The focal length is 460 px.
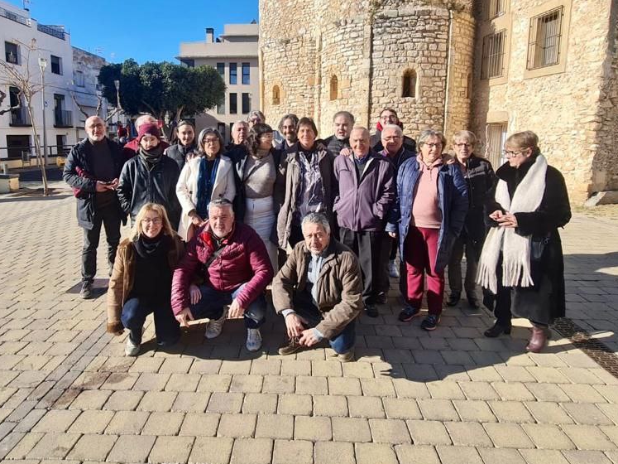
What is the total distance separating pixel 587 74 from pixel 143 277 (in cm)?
1169

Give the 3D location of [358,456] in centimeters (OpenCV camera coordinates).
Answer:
(27, 120, 248)

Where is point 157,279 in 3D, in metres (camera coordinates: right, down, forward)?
(-1.21, 0.38, 3.73)

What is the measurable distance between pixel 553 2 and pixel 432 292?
1142 cm

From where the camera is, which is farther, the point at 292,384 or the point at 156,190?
the point at 156,190

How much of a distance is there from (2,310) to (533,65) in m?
13.7

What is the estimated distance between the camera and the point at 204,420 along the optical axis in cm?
280

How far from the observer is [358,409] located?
2.91m

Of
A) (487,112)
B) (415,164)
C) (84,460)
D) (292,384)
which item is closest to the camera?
(84,460)

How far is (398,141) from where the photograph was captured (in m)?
4.41

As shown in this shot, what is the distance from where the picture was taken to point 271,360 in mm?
3562

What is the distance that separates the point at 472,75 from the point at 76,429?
16.7m

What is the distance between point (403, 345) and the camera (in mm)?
3785

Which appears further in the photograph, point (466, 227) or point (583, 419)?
point (466, 227)

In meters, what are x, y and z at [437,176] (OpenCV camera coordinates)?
(1.12, -0.49, 3.94)

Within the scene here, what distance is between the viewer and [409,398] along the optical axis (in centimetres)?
303

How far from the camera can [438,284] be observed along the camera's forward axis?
13.3ft

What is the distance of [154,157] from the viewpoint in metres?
4.48

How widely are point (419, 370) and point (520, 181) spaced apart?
5.41 ft

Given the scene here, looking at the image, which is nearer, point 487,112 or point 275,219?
point 275,219

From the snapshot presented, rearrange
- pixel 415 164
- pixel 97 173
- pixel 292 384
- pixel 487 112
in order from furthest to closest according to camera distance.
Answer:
pixel 487 112 → pixel 97 173 → pixel 415 164 → pixel 292 384

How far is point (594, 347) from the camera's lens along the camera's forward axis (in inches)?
148

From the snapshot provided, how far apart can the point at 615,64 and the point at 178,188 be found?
11.1 meters
